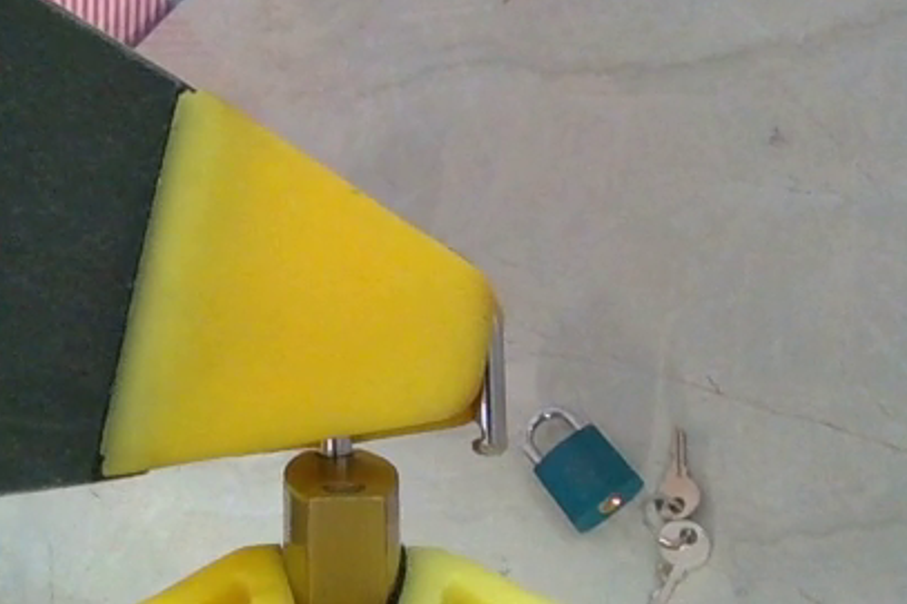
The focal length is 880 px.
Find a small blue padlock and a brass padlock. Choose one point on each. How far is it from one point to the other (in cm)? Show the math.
Small blue padlock: at (582, 473), depth ~ 26.7 cm
Brass padlock: at (342, 520), depth ~ 8.0 cm
Gap across the image ~ 8.5 cm
Depth gap = 26.7 - 8.0 = 18.7 cm
Straight-line distance = sqrt(gap across the image**2 + depth gap**2) = sqrt(8.5**2 + 18.7**2) = 20.5 cm
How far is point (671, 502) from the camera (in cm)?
25.7
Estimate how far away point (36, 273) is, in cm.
7.8
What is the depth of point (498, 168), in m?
0.38
